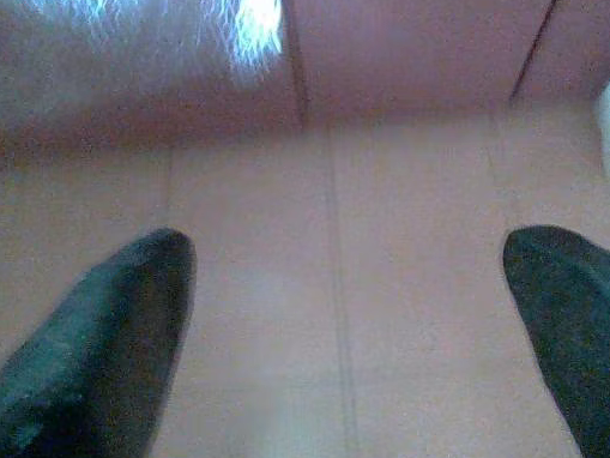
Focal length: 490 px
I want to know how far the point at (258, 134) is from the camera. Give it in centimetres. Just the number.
86.1
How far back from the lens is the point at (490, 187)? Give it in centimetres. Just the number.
78.7
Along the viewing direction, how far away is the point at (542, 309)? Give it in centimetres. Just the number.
8.4
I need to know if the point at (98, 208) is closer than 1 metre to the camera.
Yes.
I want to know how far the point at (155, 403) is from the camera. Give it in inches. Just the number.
3.0
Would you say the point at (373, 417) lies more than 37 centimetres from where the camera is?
Yes.
